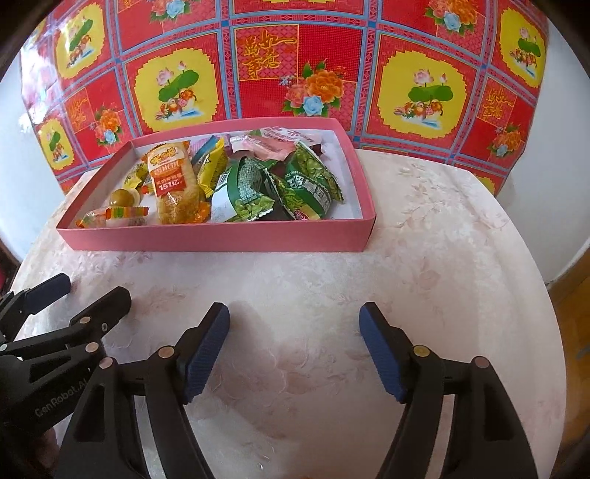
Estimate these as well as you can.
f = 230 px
In this picture, how far from the camera is the spot at pixel 470,308, in cm? Digits only.
11.8

Distance from camera: which is greater, the spot at pixel 464,335 or the spot at pixel 429,354?
spot at pixel 464,335

So how far is the spot at pixel 470,308 from the spot at pixel 429,354, in cm? Digits only.
8.7

Check if the spot at pixel 309,72 is closer to camera than the spot at pixel 190,275.
no

Straight-line distance, the spot at pixel 267,132 to the spot at pixel 190,275, in cm? Digits only.
15.0

